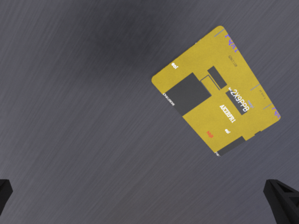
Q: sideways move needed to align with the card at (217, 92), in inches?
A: right: 1.9 in
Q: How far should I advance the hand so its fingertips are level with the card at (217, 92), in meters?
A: approx. 0.084 m
